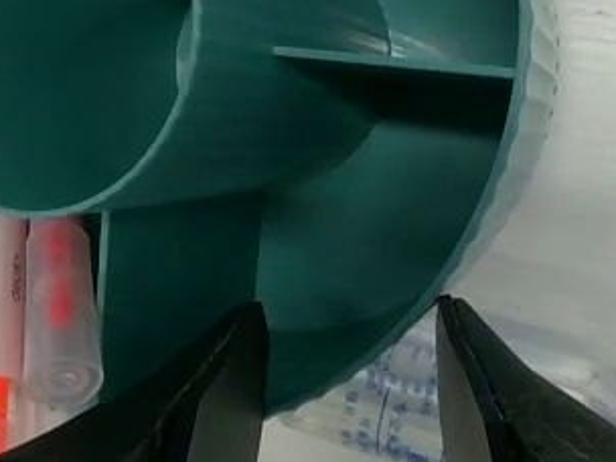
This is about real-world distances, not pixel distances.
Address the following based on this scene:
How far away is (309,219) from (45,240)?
0.078 metres

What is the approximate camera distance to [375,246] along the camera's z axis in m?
0.218

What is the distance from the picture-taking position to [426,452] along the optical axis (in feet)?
0.779

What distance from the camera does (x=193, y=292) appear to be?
0.197m

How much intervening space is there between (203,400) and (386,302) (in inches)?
4.46

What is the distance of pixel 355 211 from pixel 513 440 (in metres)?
0.144

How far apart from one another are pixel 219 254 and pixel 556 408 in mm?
128

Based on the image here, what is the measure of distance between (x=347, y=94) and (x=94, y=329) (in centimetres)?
7.7

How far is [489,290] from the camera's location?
22.5 cm

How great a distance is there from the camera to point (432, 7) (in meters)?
0.213

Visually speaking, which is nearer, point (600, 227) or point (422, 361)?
point (600, 227)

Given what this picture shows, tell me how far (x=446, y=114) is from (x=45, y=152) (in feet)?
0.334

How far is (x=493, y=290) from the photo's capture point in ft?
0.738

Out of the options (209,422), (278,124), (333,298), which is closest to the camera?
(209,422)

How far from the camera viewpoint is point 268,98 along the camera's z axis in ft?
0.509

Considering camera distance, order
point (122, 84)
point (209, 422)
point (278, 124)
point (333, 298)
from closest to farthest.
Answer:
point (209, 422)
point (278, 124)
point (122, 84)
point (333, 298)

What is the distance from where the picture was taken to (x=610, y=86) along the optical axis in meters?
0.206

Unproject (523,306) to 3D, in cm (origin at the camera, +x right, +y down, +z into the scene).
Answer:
(6.1, 2.1, 22.2)

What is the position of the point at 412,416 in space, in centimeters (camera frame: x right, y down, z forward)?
(3.1, 5.5, 23.7)

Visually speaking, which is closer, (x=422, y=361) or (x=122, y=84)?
(x=122, y=84)

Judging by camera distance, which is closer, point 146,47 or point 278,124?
point 278,124

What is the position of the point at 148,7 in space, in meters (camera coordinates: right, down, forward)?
(-0.038, -0.054, 0.194)

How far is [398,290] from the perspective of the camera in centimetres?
20.8
